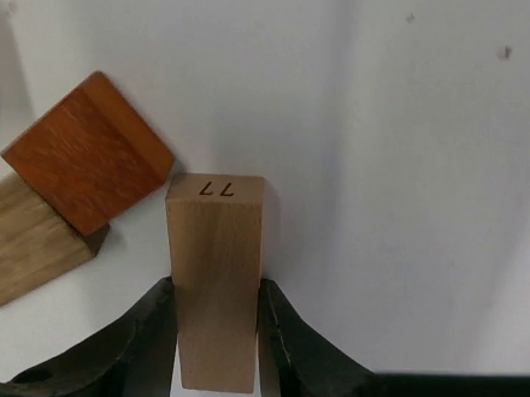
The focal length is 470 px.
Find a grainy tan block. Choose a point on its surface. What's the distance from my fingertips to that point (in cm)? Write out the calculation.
Where the fingertips would meet: pixel (218, 288), depth ≈ 14.9 cm
Grainy tan block: pixel (213, 211), depth ≈ 12.1 cm
Ahead = object depth − fingertip depth = 12.1 − 14.9 = -2.8 cm
Right of the fingertips ≈ 0.0 cm
Down from the fingertips ≈ -2.3 cm
Straight-line distance = √(ahead² + right² + down²) = √((-2.8)² + 0.0² + (-2.3)²) = 3.6 cm
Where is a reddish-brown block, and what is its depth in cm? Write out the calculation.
Pixel: (89, 156)
Edge pixels: (49, 111), (130, 205)
Size in the image = √((130 − 49)² + (205 − 111)²) = 124 px
Actual size ≈ 3.0 cm
Distance = focal length × actual size / size in the image = 470 × 3.0 / 124 = 11.4 cm
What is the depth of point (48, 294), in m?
0.16
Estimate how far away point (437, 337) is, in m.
0.15
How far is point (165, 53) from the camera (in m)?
0.11
